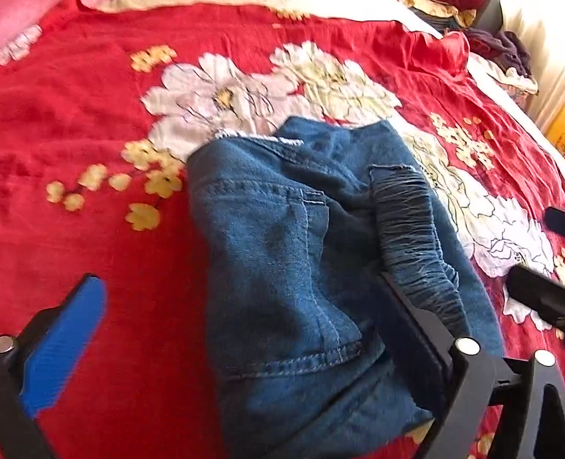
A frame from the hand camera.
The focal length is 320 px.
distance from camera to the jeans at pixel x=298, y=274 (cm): 14.2
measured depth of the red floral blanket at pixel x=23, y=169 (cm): 19.0
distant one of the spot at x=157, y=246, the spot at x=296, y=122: spot at x=296, y=122
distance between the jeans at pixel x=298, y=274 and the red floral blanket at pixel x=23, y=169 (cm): 22.1
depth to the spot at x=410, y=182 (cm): 16.8
